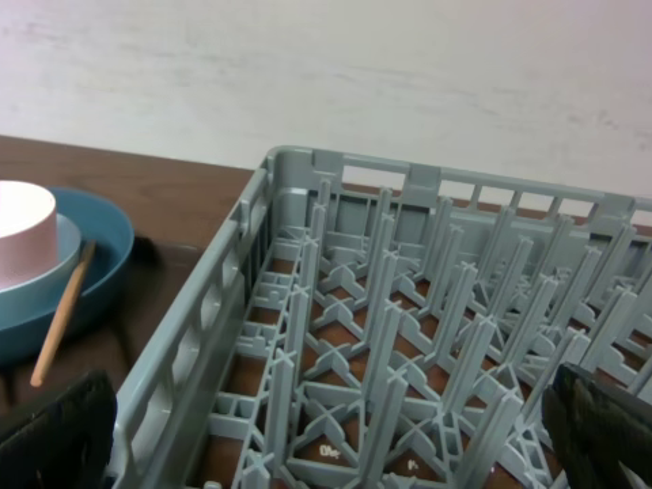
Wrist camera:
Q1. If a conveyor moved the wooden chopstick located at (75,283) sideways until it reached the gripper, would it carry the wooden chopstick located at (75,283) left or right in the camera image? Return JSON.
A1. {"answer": "right"}

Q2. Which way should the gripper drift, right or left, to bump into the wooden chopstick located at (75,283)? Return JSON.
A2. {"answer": "left"}

